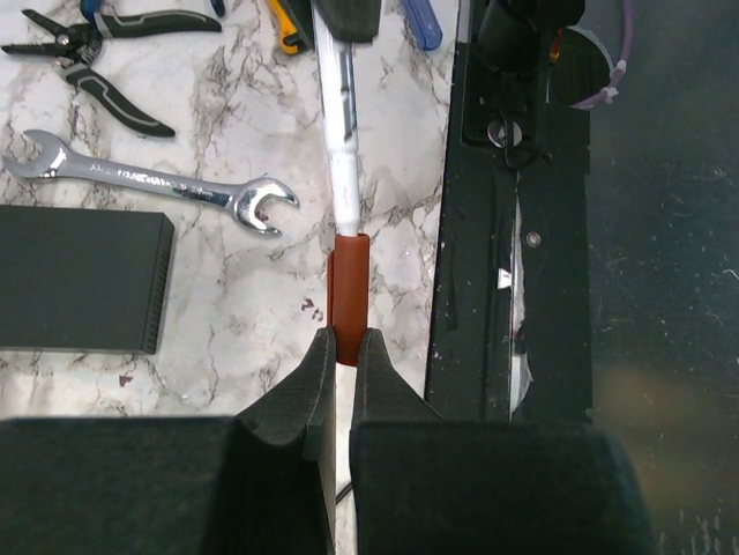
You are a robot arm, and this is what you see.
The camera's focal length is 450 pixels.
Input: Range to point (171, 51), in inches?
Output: About 15.4 inches from the camera.
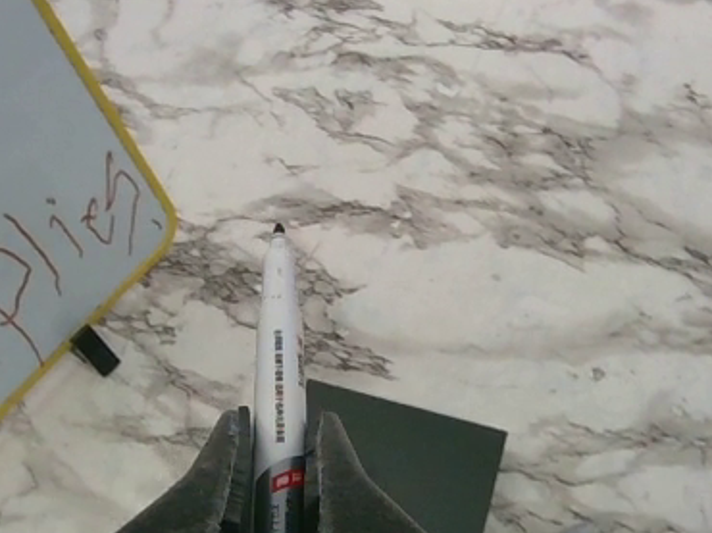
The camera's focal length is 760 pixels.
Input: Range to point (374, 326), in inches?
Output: About 16.0 inches from the camera.
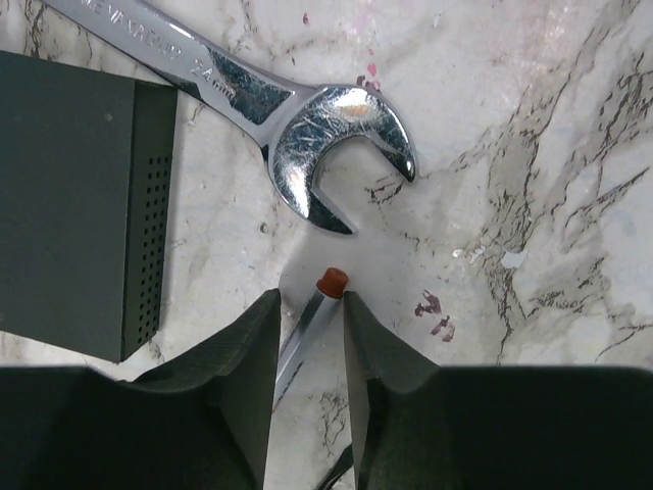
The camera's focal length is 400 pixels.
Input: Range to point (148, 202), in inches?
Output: About 5.5 inches from the camera.
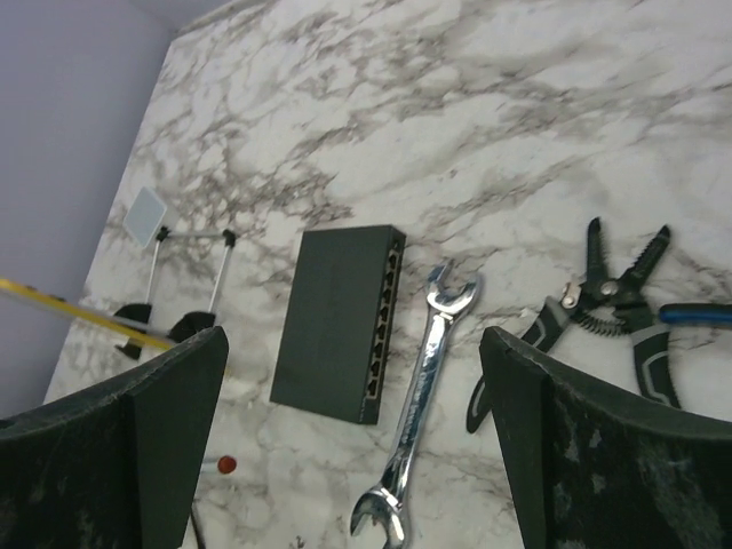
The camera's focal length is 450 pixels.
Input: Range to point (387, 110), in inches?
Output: About 17.2 inches from the camera.
